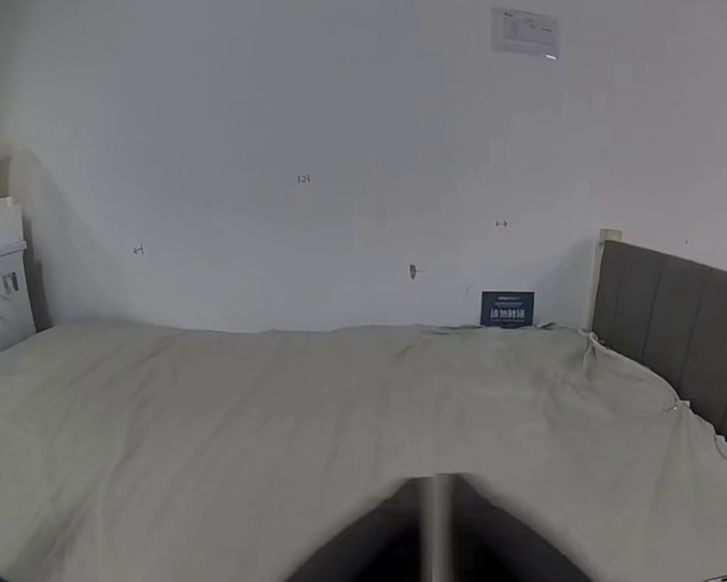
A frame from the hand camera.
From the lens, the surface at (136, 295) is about 128.6 cm away.
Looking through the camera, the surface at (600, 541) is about 32.8 cm away.
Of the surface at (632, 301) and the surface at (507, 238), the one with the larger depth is the surface at (507, 238).
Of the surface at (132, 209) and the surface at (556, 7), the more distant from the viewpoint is the surface at (132, 209).
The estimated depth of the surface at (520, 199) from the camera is 107.7 cm.
